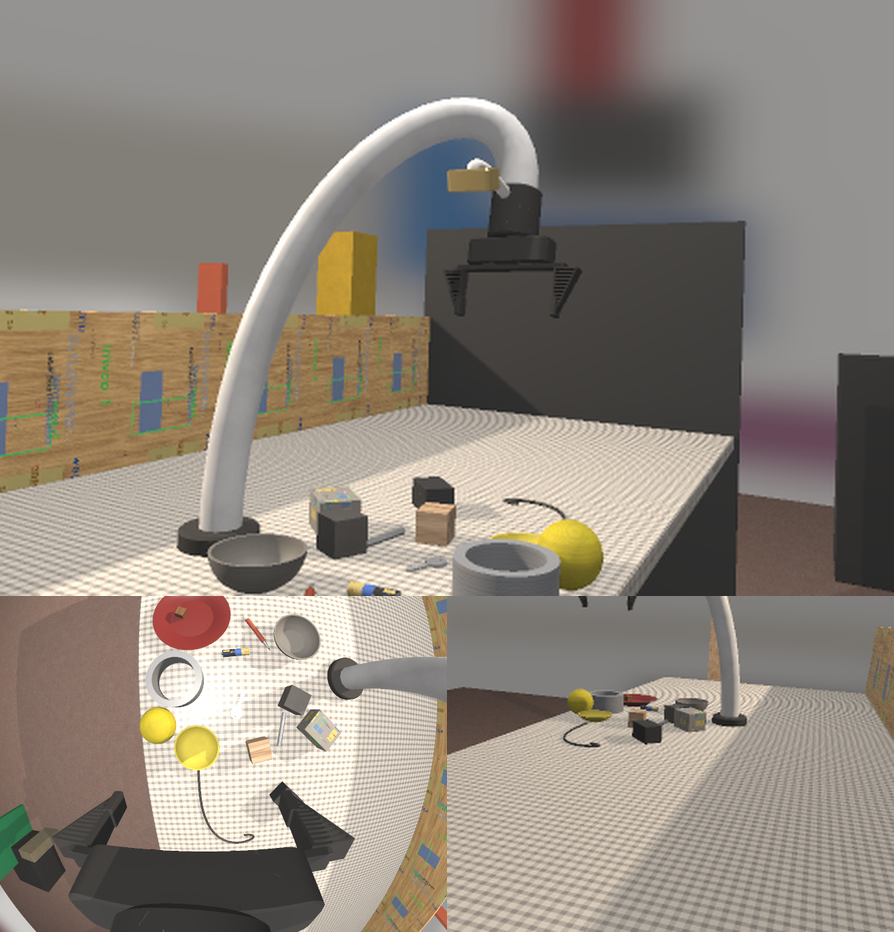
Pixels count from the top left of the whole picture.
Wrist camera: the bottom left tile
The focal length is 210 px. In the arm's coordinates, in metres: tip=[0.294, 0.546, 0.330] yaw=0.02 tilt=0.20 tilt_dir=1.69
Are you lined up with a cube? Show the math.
Cube: at (259, 749)
Where the gripper would land: (212, 742)
Offset right in the image ≈ 0.085 m
Offset up in the image ≈ -0.008 m
Image right, in the arm's axes = (cos(yaw), sin(yaw)) = (cos(0.02), sin(0.02)) = (1.000, 0.020)
Image up, in the arm's axes = (-sin(yaw), cos(yaw)) = (-0.020, 1.000)
Move = offset right · image right + offset up · image up = 0.085 · (1.000, 0.020) + (-0.008) · (-0.020, 1.000) = (0.085, -0.006) m
Goal = tip + move = (0.294, 0.546) + (0.085, -0.006) = (0.379, 0.540) m
Length of the move = √(0.085² + (-0.006)²) = 0.085 m
Lined up (within 0.02 m)? 0.085 ≥ 0.02, so no
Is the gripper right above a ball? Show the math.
Ball: at (158, 725)
Where the gripper would land: (212, 742)
Offset right in the image ≈ -0.086 m
Offset up in the image ≈ 0.038 m
Image right, in the arm's axes = (cos(yaw), sin(yaw)) = (cos(0.02), sin(0.02)) = (1.000, 0.020)
Image up, in the arm's axes = (-sin(yaw), cos(yaw)) = (-0.020, 1.000)
Move = offset right · image right + offset up · image up = -0.086 · (1.000, 0.020) + 0.038 · (-0.020, 1.000) = (-0.087, 0.036) m
Goal = tip + move = (0.294, 0.546) + (-0.087, 0.036) = (0.207, 0.582) m
Length of the move = √((-0.087)² + 0.036²) = 0.094 m
Lined up (within 0.02 m)? 0.094 ≥ 0.02, so no
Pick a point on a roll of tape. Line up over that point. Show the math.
Roll of tape: at (161, 667)
Where the gripper would land: (212, 742)
Offset right in the image ≈ -0.092 m
Offset up in the image ≈ 0.142 m
Image right, in the arm's axes = (cos(yaw), sin(yaw)) = (cos(0.02), sin(0.02)) = (1.000, 0.020)
Image up, in the arm's axes = (-sin(yaw), cos(yaw)) = (-0.020, 1.000)
Move = offset right · image right + offset up · image up = -0.092 · (1.000, 0.020) + 0.142 · (-0.020, 1.000) = (-0.095, 0.140) m
Goal = tip + move = (0.294, 0.546) + (-0.095, 0.140) = (0.199, 0.686) m
Length of the move = √((-0.095)² + 0.140²) = 0.169 m
Already lined up (within 0.02 m)? 0.169 ≥ 0.02, so no
